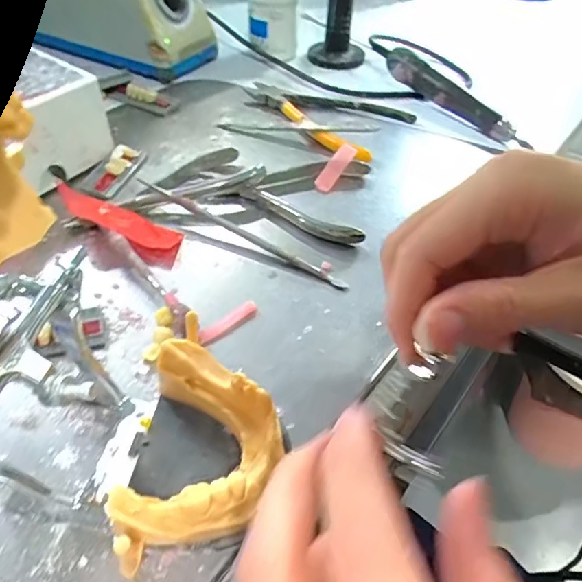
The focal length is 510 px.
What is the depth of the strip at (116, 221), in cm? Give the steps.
Edges: (57, 190), (180, 246)
Real size ≈ 8.2 cm
Apparent size = √((180 − 57)² + (246 − 190)²) = 135 px
Distance = focal length × real size / apparent size = 510 × 8.2 / 135 = 31.0 cm
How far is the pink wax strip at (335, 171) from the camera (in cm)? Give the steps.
Edges: (351, 145), (318, 190)
Real size ≈ 4.1 cm
Apparent size = √((351 − 318)² + (190 − 145)²) = 56 px
Distance = focal length × real size / apparent size = 510 × 4.1 / 56 = 37.3 cm
